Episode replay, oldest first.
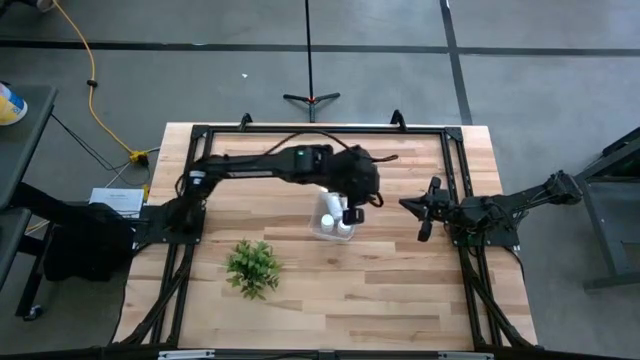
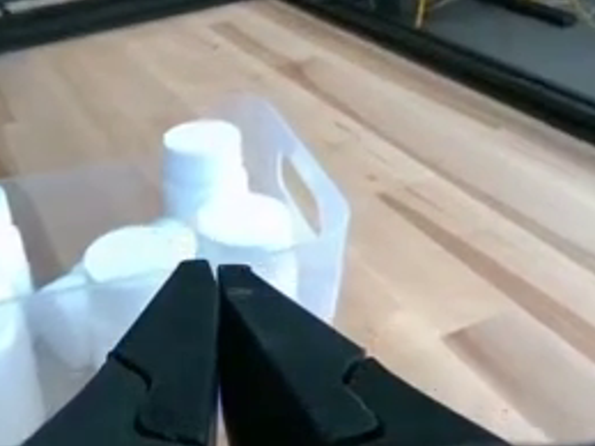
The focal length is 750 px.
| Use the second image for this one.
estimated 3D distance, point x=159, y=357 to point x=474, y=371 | 26.8 cm. |
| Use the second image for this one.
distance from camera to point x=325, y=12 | 72.0 cm. |
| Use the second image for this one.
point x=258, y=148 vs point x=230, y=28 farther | Point x=230, y=28. |
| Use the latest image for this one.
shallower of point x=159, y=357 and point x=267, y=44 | Point x=159, y=357. |
